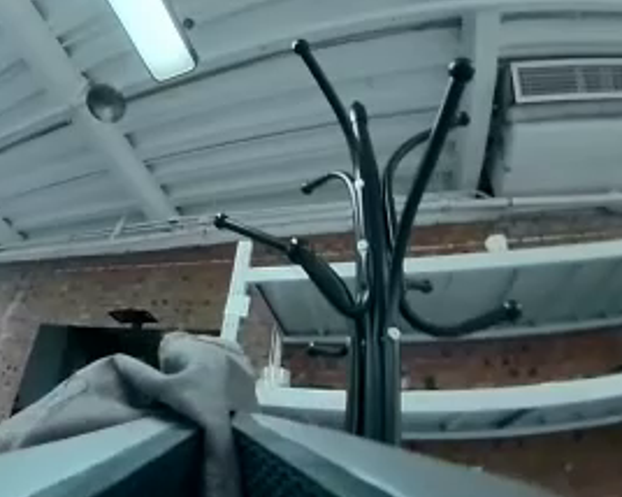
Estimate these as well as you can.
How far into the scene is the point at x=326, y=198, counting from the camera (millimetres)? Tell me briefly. The distance from the camera to the point at x=326, y=198 is 2386 millimetres.
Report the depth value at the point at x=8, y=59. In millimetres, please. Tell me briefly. The z-distance from the camera to the point at x=8, y=59 is 1395 millimetres.
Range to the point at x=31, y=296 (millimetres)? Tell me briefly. Measured from the camera, the point at x=31, y=296 is 2281 millimetres away.
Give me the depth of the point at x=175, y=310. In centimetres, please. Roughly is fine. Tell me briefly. The point at x=175, y=310 lies at roughly 195 centimetres from the camera.
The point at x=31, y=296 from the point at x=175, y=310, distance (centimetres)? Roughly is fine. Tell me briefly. Between the point at x=31, y=296 and the point at x=175, y=310, the distance is 151 centimetres.
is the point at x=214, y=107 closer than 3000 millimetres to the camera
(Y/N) Y
